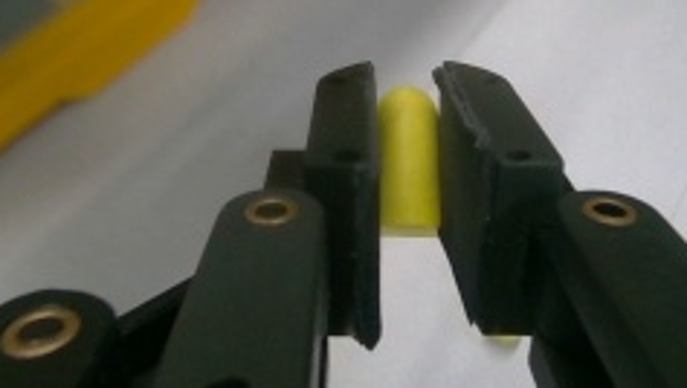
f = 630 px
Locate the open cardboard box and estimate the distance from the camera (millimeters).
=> I can't tell, because I don't see any open cardboard box.
Point to the held yellow plug.
=> (410, 166)
How far away does point (143, 273) sit from the point where this was shot? Tell me briefly.
=> About 185mm from the camera.
